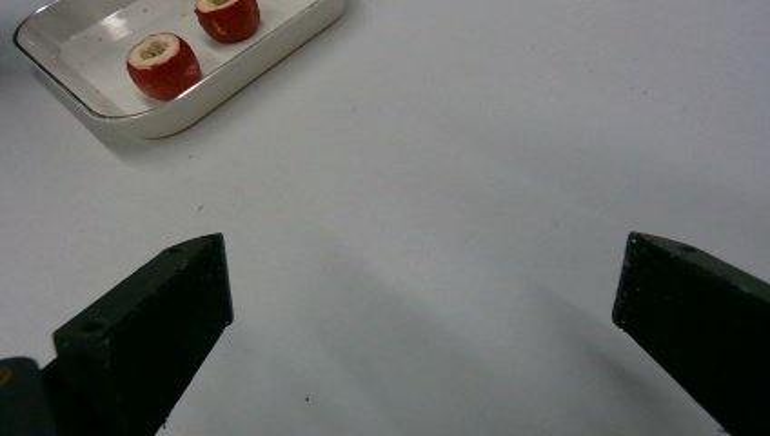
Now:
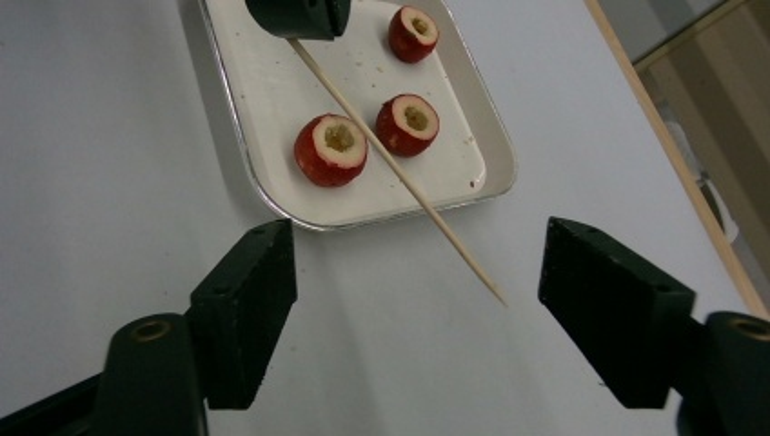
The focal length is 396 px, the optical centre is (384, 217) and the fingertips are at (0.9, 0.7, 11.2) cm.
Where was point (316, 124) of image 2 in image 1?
[131, 53]
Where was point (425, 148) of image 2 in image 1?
[251, 12]
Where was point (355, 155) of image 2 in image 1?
[170, 49]
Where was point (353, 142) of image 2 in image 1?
[167, 45]
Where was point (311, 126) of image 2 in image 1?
[128, 57]
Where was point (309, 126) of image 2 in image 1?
[127, 59]
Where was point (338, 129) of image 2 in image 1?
[150, 45]
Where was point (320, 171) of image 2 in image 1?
[154, 82]
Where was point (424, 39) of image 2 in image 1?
out of view
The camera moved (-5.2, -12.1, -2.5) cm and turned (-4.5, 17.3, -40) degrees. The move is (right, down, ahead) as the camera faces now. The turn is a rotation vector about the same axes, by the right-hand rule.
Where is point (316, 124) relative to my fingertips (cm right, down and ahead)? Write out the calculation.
Same point in image 1: (131, 53)
Lens distortion: small
With the camera's turn undone = (131, 53) rotated by (4.5, -17.3, 40) degrees = (157, -235)
Disparity in y = -235 - 124 = -359 px
Pixels from centre = -235 - 217 = -452 px
Depth = (focal length × move down - pixels from centre × move ahead) / disparity = (396 × (-12.1) - (-452) × (-2.5)) / (-359) = (-4791.6 - 1130) / (-359) = -5921.6 / (-359) = 16.5 cm
Right of the camera = (x - centre x) × depth / focal length = (316 - 384) × 16.5 / 396 = -2.8 cm
Down from the camera = (y - centre y) × depth / focal length = (124 - 217) × 16.5 / 396 = -3.9 cm
Offset = (right, down, depth) - fingertips = (-2.8, -3.9, 16.5) - (0.9, 0.7, 11.2) = (-3.7, -4.6, 5.3) cm
Would the fingertips close on that exact spot? no
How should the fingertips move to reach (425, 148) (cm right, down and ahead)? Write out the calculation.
Same point in image 1: (251, 12)
Lens distortion: small
With the camera's turn undone = (251, 12) rotated by (4.5, -17.3, 40) degrees = (312, -137)
Disparity in y = -137 - 148 = -285 px
Pixels from centre = -137 - 217 = -354 px
Depth = (focal length × move down - pixels from centre × move ahead) / disparity = (396 × (-12.1) - (-354) × (-2.5)) / (-285) = (-4791.6 - 885) / (-285) = -5676.6 / (-285) = 19.9 cm
Right of the camera = (x - centre x) × depth / focal length = (425 - 384) × 19.9 / 396 = 2.1 cm
Down from the camera = (y - centre y) × depth / focal length = (148 - 217) × 19.9 / 396 = -3.5 cm
Offset = (right, down, depth) - fingertips = (2.1, -3.5, 19.9) - (0.9, 0.7, 11.2) = (1.2, -4.2, 8.7) cm
Would the fingertips close on that exact spot? no
